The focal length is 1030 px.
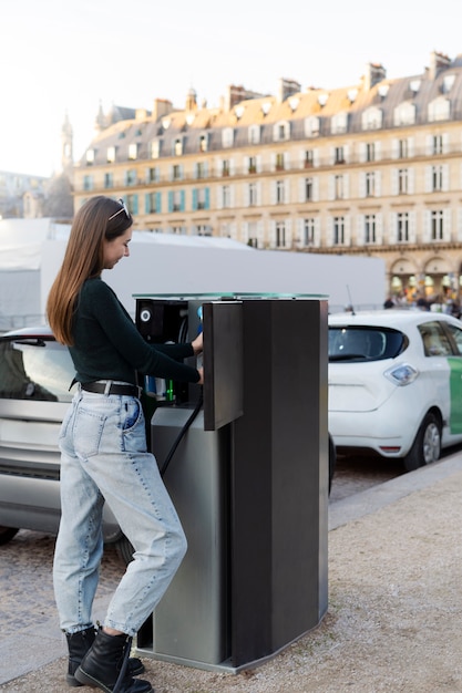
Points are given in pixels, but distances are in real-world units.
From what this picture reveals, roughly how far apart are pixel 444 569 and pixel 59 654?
209cm

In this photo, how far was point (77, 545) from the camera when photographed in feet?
12.2

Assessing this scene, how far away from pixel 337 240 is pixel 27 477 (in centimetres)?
7353

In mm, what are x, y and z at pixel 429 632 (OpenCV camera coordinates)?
(806, 1165, 4188)

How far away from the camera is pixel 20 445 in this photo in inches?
231

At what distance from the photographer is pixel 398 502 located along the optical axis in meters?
7.07

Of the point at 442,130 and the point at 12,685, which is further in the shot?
the point at 442,130

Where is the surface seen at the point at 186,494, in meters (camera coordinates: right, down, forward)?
(-0.16, 0.54, 3.75)

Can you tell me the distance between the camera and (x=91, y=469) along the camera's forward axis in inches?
138

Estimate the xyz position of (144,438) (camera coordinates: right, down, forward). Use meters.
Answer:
(-0.30, 0.32, 3.56)

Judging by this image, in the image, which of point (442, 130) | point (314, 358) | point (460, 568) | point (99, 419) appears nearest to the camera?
point (99, 419)

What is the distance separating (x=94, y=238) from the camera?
3.52 m

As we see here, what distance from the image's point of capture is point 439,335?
32.0 feet

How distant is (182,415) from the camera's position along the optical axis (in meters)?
3.77

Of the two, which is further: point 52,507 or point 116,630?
point 52,507

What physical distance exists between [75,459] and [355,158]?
7537 cm

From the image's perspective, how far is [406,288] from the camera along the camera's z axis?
76250 millimetres

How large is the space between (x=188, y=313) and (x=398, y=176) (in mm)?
73722

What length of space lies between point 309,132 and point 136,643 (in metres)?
77.7

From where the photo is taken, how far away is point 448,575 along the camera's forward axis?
200 inches

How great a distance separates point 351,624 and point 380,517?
7.66 ft

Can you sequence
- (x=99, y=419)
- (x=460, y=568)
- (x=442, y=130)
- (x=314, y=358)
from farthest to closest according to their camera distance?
(x=442, y=130), (x=460, y=568), (x=314, y=358), (x=99, y=419)

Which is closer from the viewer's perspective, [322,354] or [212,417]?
[212,417]
